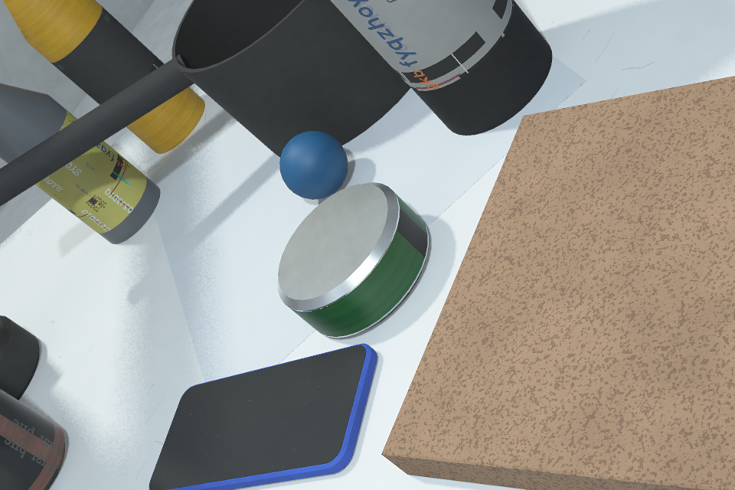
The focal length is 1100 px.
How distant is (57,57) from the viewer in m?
0.845

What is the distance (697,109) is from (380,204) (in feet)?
0.567

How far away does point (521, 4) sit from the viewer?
68.3 centimetres

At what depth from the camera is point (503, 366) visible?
471mm

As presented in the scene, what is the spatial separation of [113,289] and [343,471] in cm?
34.6

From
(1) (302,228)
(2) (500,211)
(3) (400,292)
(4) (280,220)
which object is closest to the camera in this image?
(2) (500,211)

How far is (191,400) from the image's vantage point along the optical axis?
0.640 metres

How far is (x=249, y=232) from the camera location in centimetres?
73.3

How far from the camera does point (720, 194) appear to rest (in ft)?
1.474

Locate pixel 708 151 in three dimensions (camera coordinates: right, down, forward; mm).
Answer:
(146, -40, 469)

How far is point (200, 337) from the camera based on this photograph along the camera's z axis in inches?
27.28

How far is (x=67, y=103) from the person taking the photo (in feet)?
12.163

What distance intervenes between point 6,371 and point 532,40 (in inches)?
17.73

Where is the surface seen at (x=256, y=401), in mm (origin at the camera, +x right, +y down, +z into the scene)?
(-61, 85, 597)

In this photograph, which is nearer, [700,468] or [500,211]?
[700,468]

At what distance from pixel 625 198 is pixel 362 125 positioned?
0.859 ft
